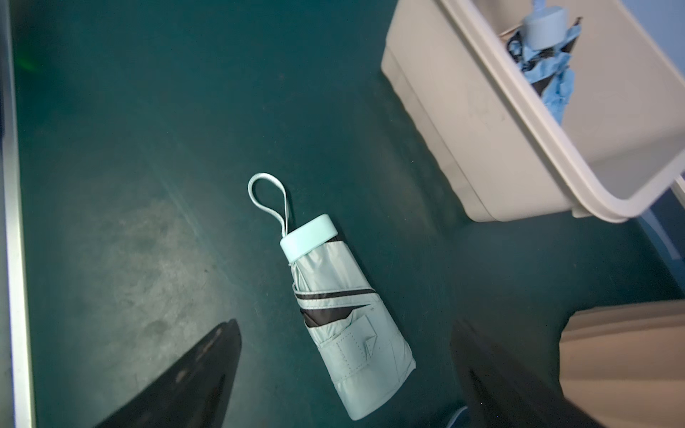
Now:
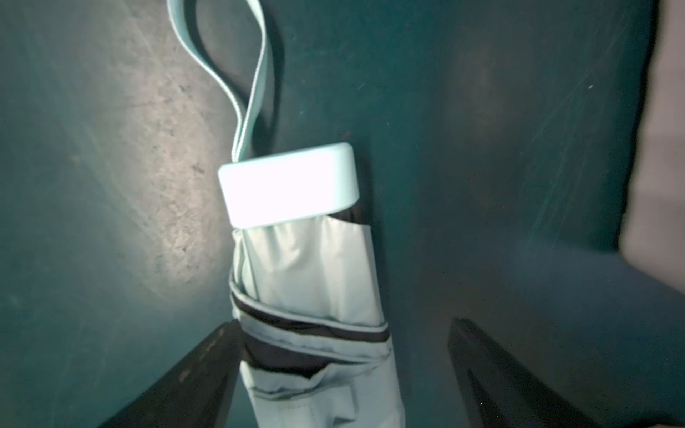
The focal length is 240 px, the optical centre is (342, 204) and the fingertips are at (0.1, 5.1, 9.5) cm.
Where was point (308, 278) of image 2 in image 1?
[328, 271]
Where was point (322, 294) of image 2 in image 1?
[336, 277]
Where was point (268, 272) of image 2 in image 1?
[311, 273]
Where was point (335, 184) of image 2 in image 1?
[325, 228]
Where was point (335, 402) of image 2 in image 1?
[362, 328]
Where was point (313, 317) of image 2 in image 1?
[336, 289]
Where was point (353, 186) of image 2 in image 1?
[332, 227]
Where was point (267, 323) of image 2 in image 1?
[317, 299]
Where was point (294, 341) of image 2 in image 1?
[332, 303]
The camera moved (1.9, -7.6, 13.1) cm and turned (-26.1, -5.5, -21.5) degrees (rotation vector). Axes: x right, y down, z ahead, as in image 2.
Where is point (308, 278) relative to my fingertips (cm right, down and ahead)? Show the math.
Same point in image 1: (328, 271)
Lens distortion: small
Without the rotation = (328, 271) rotated by (26.1, 5.5, 21.5) degrees = (348, 157)
Parallax in y = 157 − 278 = -121 px
Pixels from centre = 157 − 204 = -47 px
Depth = (focal length × move down − pixels from centre × move ahead) / parallax = (240 × (-7.6) − (-47) × 13.1) / (-121) = (-1824 − (-615.7)) / (-121) = -1208.3 / (-121) = 10.0 cm
Right of the camera ≈ -1.4 cm
Down from the camera ≈ 2.9 cm
Offset = (right, down, depth) − fingertips = (-1.4, 2.9, 10.0) − (0.1, 5.1, 9.5) = (-1.5, -2.2, 0.5) cm
Between the fingers? maybe
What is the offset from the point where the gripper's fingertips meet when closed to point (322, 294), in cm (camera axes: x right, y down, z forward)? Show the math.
Same point in image 1: (336, 277)
Lens distortion: small
Without the rotation = (336, 277) rotated by (26.1, 5.5, 21.5) degrees = (353, 165)
Parallax in y = 165 − 294 = -129 px
Pixels from centre = 165 − 204 = -39 px
Depth = (focal length × move down − pixels from centre × move ahead) / parallax = (240 × (-7.6) − (-39) × 13.1) / (-129) = (-1824 − (-510.9)) / (-129) = -1313.1 / (-129) = 10.2 cm
Right of the camera ≈ -0.8 cm
Down from the camera ≈ 3.6 cm
Offset = (right, down, depth) − fingertips = (-0.8, 3.6, 10.2) − (0.1, 5.1, 9.5) = (-0.9, -1.5, 0.7) cm
Between the fingers? maybe
